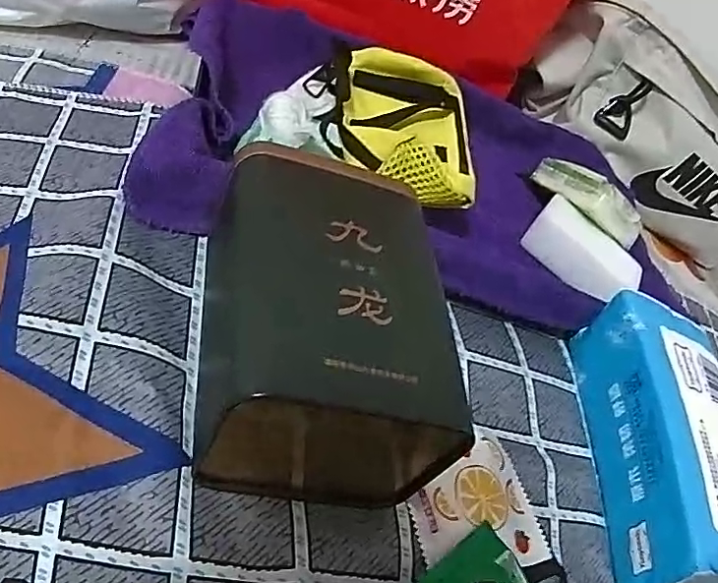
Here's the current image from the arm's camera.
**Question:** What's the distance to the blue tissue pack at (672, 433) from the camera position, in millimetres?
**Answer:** 257 mm

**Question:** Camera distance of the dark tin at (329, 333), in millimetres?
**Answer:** 179 mm

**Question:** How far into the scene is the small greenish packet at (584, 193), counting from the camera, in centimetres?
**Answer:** 39.9 cm

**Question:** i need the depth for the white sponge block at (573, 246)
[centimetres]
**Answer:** 37.6 cm

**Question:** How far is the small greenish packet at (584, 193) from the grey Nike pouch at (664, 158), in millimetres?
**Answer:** 167 mm

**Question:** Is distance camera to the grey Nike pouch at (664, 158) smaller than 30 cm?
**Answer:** nope

